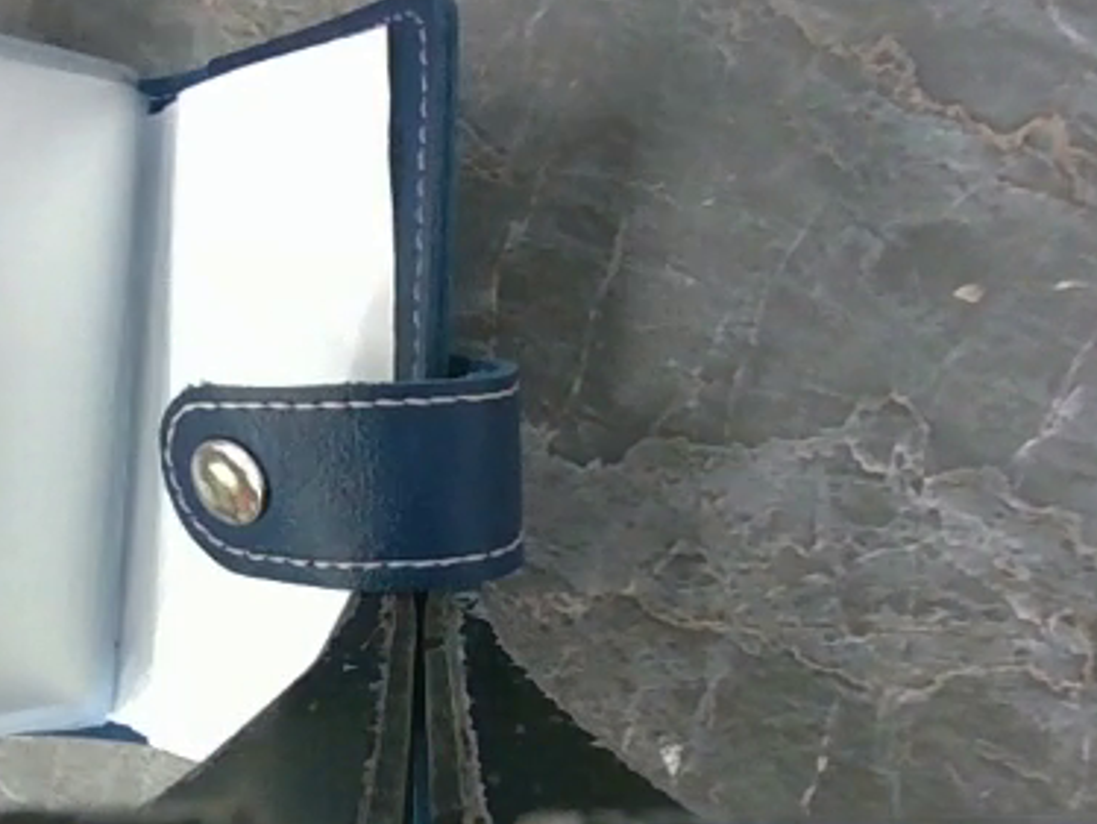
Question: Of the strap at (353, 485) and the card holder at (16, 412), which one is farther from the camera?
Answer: the card holder

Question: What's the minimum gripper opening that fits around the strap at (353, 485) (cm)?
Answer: ~2.1cm

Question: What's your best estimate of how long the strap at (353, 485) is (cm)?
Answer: ~3.7cm

